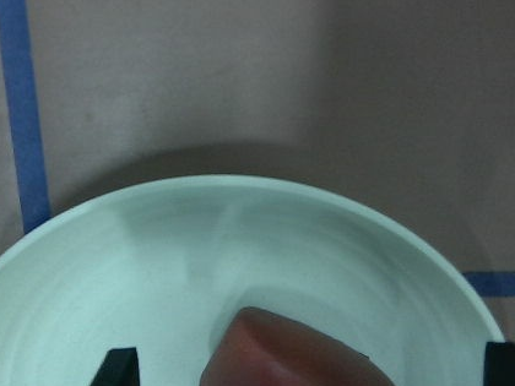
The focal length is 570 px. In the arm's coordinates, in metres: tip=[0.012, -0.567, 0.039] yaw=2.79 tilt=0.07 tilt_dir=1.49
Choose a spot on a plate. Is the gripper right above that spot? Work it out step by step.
Plate: at (150, 266)
Where the gripper would land: (296, 299)
Offset right in the picture: about -0.050 m
Offset up in the picture: about 0.015 m
Picture right, in the arm's axes = (cos(yaw), sin(yaw)) = (cos(2.79), sin(2.79)) = (-0.939, 0.344)
Picture up, in the arm's axes = (-sin(yaw), cos(yaw)) = (-0.344, -0.939)
Move = offset right * picture right + offset up * picture up = -0.050 * (-0.939, 0.344) + 0.015 * (-0.344, -0.939) = (0.042, -0.031) m
Goal = tip + move = (0.012, -0.567) + (0.042, -0.031) = (0.054, -0.598) m
Distance to move = sqrt(0.042^2 + (-0.031)^2) = 0.052 m
Lined up (within 0.02 m)? 0.052 >= 0.02, so no
